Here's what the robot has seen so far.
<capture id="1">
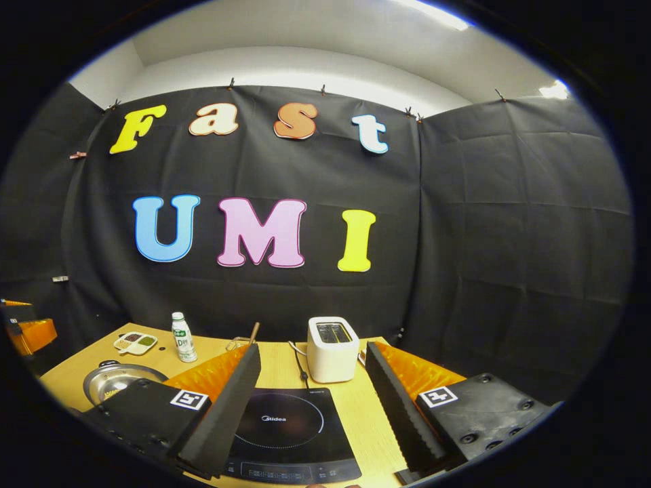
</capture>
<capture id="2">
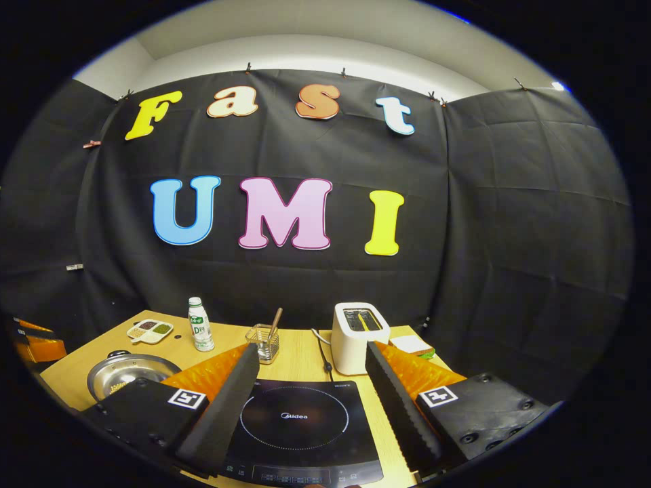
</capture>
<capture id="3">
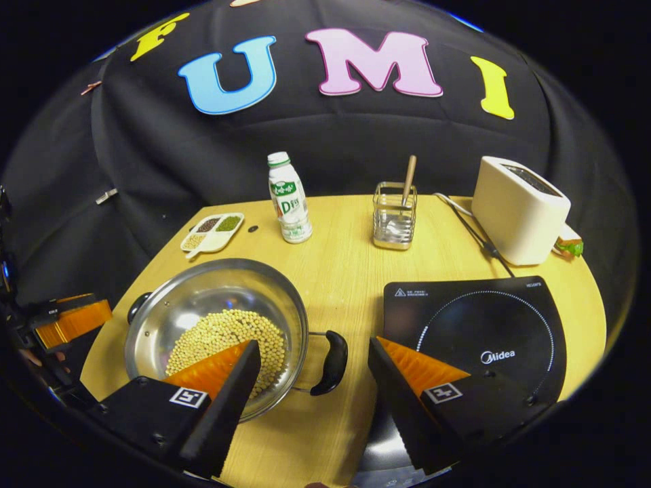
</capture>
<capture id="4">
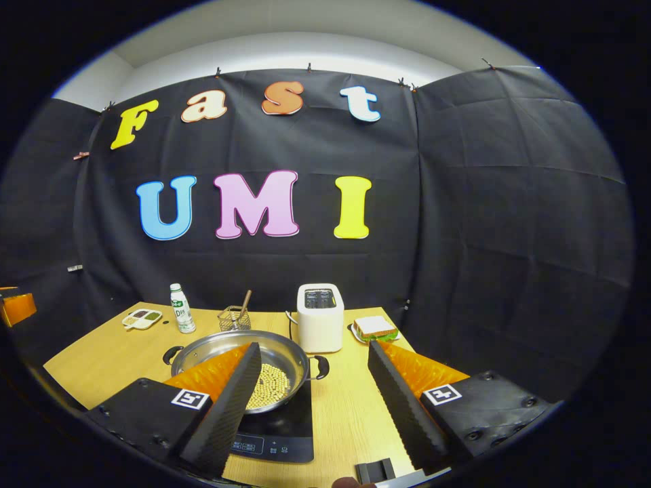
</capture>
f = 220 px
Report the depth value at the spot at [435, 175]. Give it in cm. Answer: Approximately 94.4cm
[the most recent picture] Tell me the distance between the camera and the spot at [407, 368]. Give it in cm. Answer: Approximately 9.3cm
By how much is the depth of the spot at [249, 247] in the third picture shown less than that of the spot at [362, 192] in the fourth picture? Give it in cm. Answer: 51.7cm
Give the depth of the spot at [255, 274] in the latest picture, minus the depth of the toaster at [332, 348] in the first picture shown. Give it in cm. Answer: 44.6cm
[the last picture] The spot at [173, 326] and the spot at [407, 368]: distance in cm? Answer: Approximately 86.9cm
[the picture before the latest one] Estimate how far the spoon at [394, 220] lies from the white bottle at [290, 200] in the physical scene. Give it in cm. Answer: Approximately 19.2cm
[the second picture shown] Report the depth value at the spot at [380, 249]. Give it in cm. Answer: Approximately 94.5cm
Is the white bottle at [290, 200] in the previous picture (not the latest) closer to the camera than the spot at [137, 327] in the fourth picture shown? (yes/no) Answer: Yes
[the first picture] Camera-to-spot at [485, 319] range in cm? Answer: Approximately 71.2cm
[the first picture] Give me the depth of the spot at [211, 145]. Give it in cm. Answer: Approximately 81.2cm
